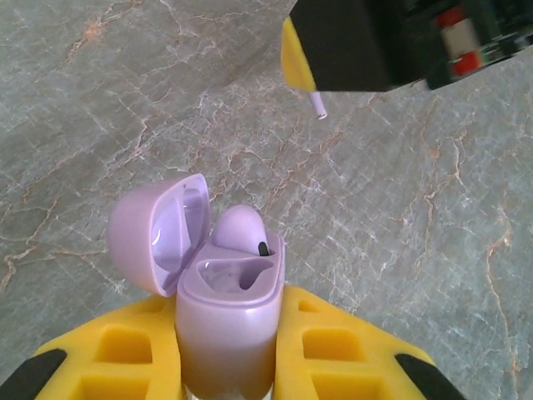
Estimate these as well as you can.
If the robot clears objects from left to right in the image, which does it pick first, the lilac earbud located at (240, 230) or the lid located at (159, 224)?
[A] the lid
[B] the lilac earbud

[A]

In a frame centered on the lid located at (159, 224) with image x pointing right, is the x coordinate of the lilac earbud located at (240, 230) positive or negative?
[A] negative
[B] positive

[B]

